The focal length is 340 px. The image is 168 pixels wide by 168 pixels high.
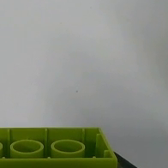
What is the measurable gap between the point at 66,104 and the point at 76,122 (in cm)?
1.9

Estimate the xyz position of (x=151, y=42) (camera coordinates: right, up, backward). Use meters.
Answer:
(0.051, 0.031, -0.273)

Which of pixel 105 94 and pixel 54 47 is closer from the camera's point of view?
pixel 105 94

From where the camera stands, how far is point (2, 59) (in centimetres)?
34.8

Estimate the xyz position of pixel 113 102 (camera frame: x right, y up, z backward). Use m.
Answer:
(0.023, -0.015, -0.282)

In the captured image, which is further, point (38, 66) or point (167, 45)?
point (38, 66)

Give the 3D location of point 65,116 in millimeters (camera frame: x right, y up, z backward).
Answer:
(-17, -29, -303)

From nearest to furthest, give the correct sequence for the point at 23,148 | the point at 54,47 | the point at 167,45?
the point at 23,148
the point at 167,45
the point at 54,47

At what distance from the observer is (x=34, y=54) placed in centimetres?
32.8

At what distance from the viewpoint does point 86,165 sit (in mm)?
116

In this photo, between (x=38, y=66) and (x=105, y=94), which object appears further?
(x=38, y=66)

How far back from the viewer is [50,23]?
0.32m

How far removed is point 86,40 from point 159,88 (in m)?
0.08

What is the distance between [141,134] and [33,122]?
0.345 ft

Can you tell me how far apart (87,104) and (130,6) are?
3.44 inches

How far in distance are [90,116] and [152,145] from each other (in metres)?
0.06

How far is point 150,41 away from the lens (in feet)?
0.90

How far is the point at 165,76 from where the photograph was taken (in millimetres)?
264

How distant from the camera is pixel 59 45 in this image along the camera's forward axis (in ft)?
1.03

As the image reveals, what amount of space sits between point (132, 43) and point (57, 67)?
0.236ft

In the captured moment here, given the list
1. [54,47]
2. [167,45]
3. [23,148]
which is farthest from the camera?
[54,47]

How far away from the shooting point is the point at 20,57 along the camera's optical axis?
0.34m

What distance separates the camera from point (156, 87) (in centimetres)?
26.6
